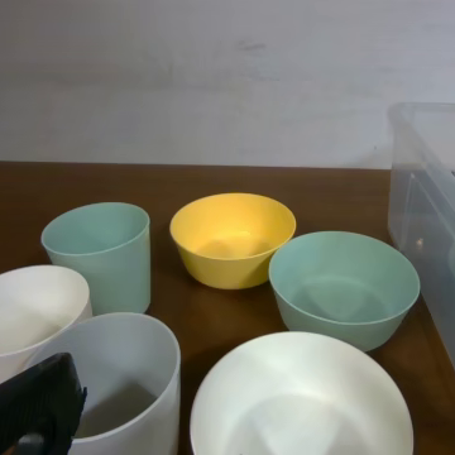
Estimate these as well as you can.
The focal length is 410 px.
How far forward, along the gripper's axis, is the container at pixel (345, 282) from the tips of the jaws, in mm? 256 mm.
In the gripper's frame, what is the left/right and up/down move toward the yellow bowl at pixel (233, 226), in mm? Left by 52 mm; down by 123 mm.
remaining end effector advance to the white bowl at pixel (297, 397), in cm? 12.6 cm.
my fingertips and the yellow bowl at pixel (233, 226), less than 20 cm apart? No.
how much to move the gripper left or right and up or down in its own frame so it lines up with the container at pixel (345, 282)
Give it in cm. Right by 6.1 cm; down by 14.4 cm.
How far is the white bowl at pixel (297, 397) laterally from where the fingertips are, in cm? Right by 1.2 cm.
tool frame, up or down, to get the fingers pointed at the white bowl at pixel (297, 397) Down.
